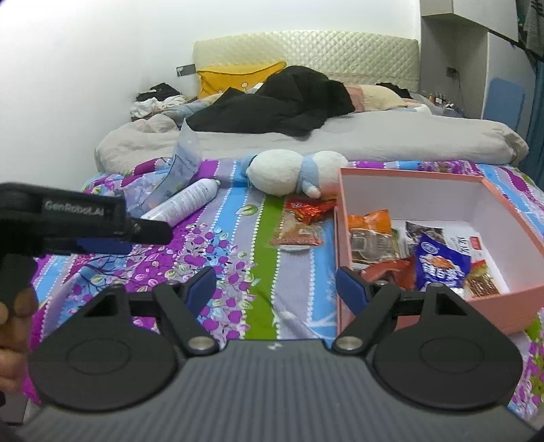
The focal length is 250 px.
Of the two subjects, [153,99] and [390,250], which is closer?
[390,250]

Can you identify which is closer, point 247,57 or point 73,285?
point 73,285

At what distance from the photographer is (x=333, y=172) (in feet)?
1.714

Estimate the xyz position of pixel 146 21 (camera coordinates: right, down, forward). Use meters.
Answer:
(-1.121, -1.630, 1.501)

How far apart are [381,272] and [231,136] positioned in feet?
2.192

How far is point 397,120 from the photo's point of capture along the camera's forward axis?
0.859 meters

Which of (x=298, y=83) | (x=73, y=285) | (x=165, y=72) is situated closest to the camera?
(x=73, y=285)

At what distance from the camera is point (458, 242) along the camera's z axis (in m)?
0.400

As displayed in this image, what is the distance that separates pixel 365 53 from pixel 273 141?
4.740 feet

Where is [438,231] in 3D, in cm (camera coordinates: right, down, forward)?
(31.9, 4.0, 42.1)

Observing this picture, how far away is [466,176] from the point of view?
16.20 inches

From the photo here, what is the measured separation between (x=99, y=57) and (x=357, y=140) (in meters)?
1.622

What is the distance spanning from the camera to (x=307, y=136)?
0.801 m

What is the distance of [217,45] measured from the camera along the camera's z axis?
1.626m

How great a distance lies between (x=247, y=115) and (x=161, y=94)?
1.325 metres

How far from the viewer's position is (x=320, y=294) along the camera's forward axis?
36.5 cm

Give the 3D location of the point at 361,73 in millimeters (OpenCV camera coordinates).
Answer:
(659, -1057, 1668)

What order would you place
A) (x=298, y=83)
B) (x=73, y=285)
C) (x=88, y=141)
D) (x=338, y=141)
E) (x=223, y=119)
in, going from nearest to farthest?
(x=73, y=285) < (x=338, y=141) < (x=223, y=119) < (x=298, y=83) < (x=88, y=141)

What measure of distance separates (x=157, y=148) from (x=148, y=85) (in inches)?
58.25

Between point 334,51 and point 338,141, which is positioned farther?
point 334,51

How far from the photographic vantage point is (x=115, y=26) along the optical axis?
1147 mm

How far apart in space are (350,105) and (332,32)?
1120mm

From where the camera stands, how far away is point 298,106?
0.897 metres
